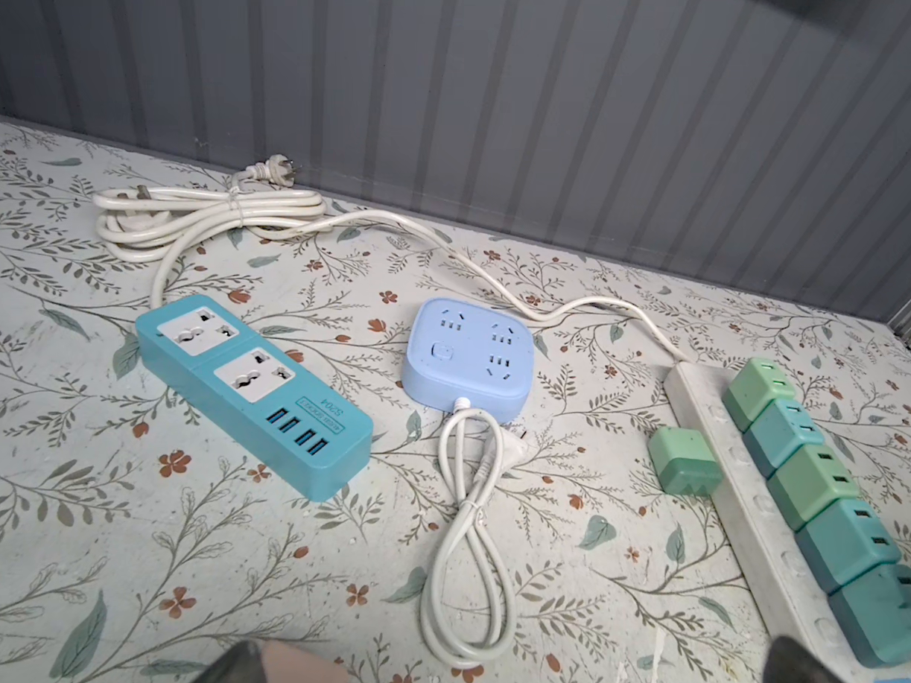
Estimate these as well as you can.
Judging by the image, how wide do you think the green plug cube seen at (687,469) is (cm)? Tell me briefly.
The green plug cube seen at (687,469) has a width of 4.6 cm.
